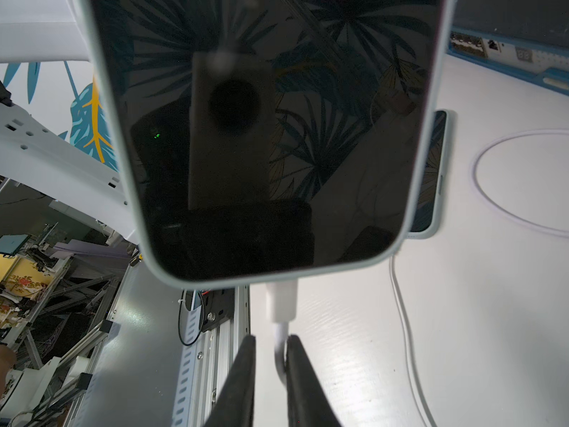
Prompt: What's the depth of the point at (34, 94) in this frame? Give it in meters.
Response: 0.493 m

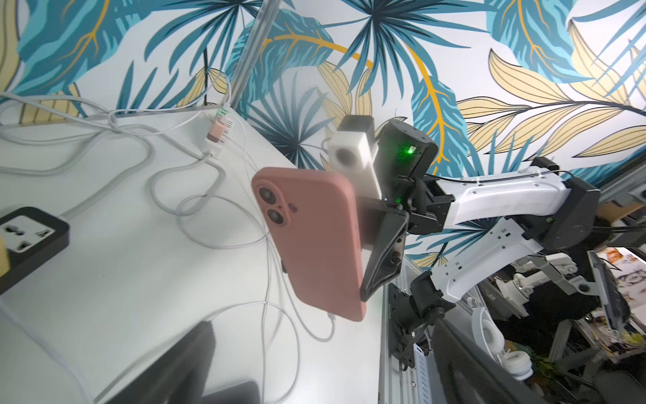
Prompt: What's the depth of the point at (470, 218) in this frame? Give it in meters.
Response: 0.350 m

